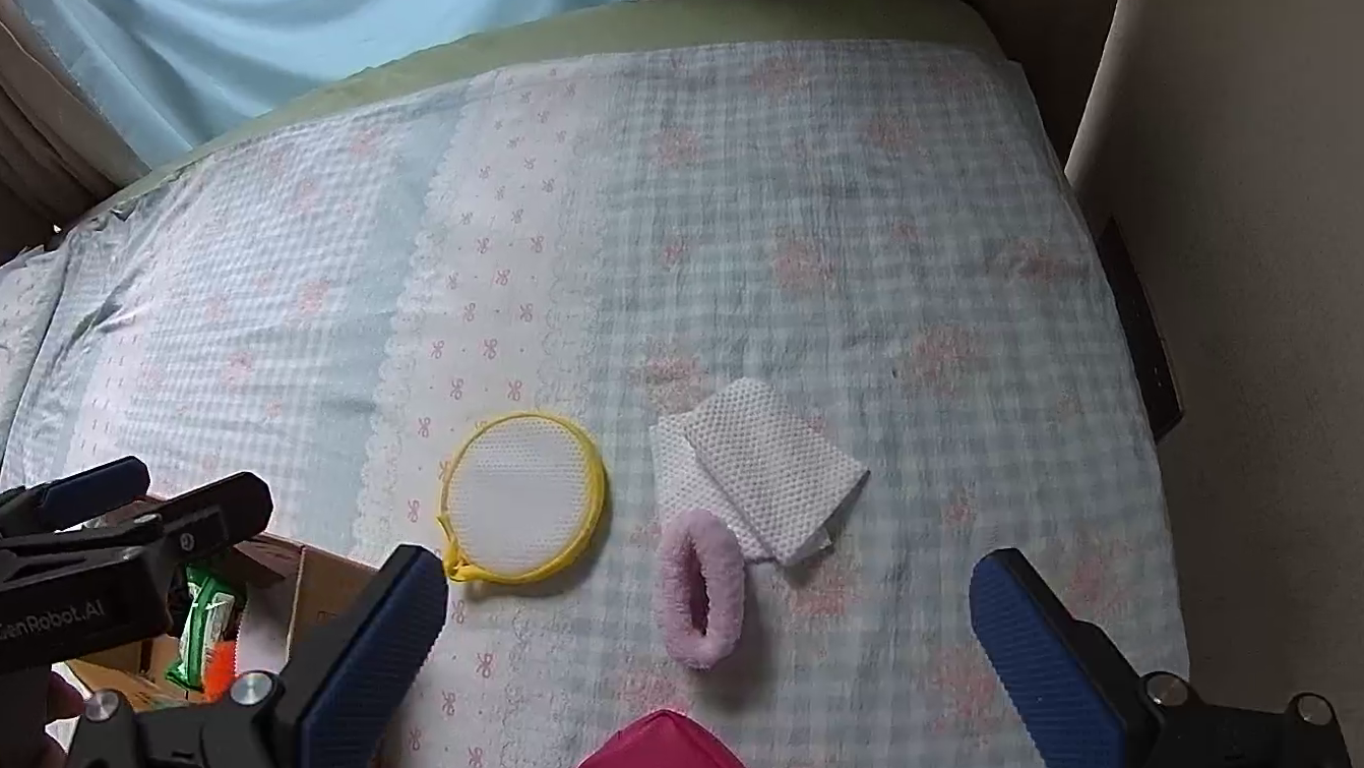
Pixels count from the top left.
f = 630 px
Please determine how far apart the bedspread at 603,239 and the pink fluffy scrunchie at 699,555 are. In inches, please. Just the number.
Answer: 10.1
Can I get the width of the pink fluffy scrunchie in inches? Just the number.
Answer: 1.6
Which one is more in the foreground, the bedspread or the brown cardboard box at 326,579?
Answer: brown cardboard box
